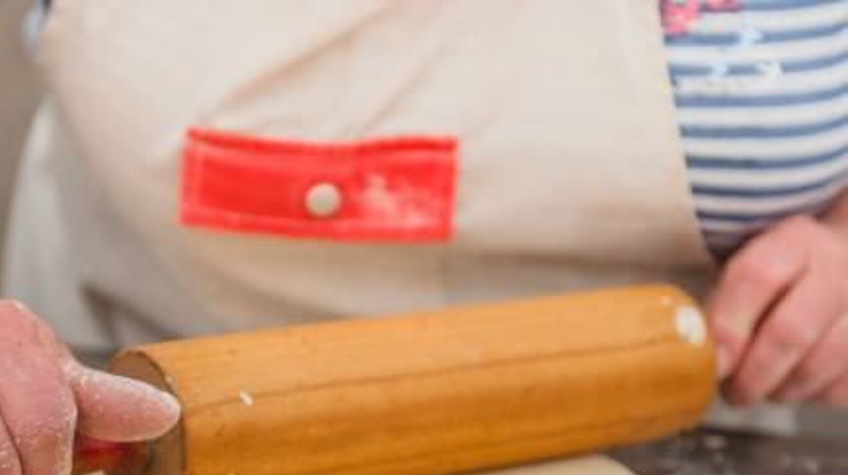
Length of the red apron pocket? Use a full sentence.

Tip to tip, the red apron pocket measures about 14 cm.

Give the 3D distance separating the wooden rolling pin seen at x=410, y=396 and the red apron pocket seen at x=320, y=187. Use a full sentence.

The actual distance between the wooden rolling pin seen at x=410, y=396 and the red apron pocket seen at x=320, y=187 is close to 17 cm.

